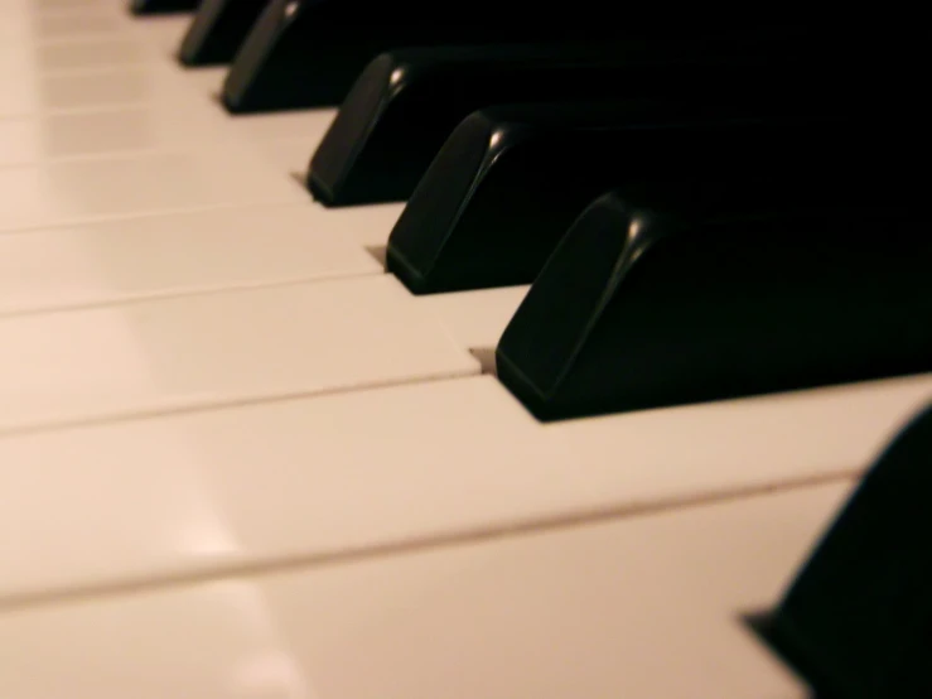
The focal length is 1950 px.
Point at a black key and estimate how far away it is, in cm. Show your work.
Pixel: (512, 75)
Endpoints: (323, 139), (800, 44)
Apparent size = sqrt((800 - 323)^2 + (139 - 44)^2) = 486 px
Real size: about 4.9 cm
Depth = focal length * real size / apparent size = 1950 * 4.9 / 486 = 19.7 cm
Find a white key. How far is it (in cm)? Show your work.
Pixel: (90, 54)
Endpoints: (37, 58), (148, 52)
Apparent size = sqrt((148 - 37)^2 + (58 - 52)^2) = 111 px
Real size: about 1.5 cm
Depth = focal length * real size / apparent size = 1950 * 1.5 / 111 = 26.4 cm
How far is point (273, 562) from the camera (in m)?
0.142
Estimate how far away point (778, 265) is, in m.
0.159
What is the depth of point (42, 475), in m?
0.150
